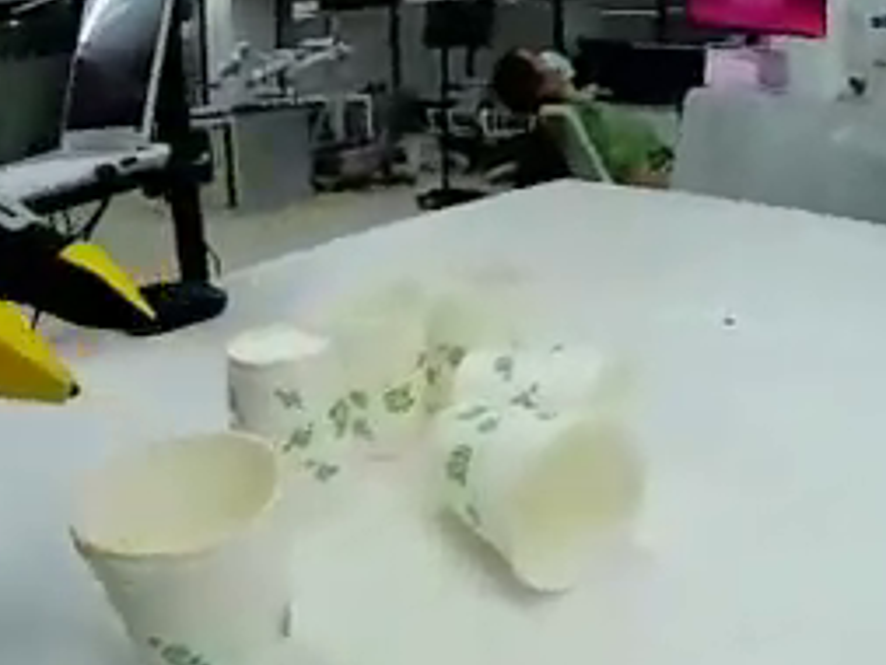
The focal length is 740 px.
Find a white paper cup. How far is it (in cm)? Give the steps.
Pixel: (281, 372)
Endpoints: (231, 419), (344, 394)
Apparent size = √((344 - 231)² + (419 - 394)²) = 116 px
Physical size ≈ 5.5 cm
Depth = focal length · physical size / apparent size = 740 · 5.5 / 116 = 35.1 cm
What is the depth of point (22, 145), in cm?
477.1
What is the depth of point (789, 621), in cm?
27.6
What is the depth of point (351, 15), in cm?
516.7
